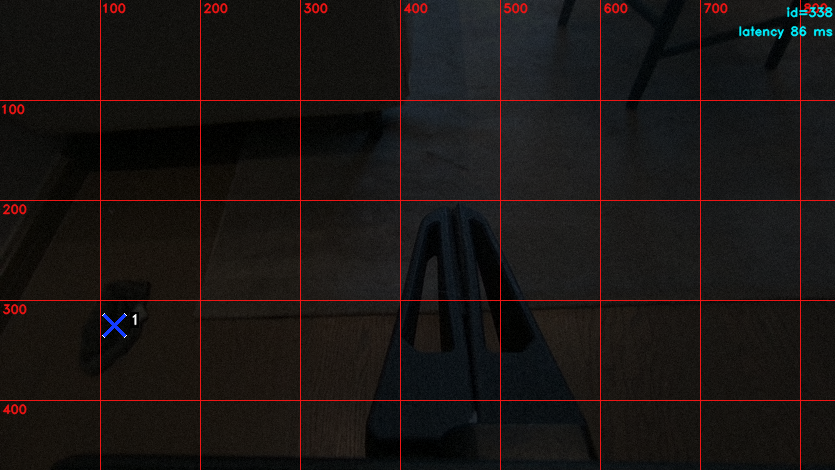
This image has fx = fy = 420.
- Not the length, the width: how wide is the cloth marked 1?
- 10.8 cm.
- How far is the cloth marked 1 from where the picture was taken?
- 80.5 cm.
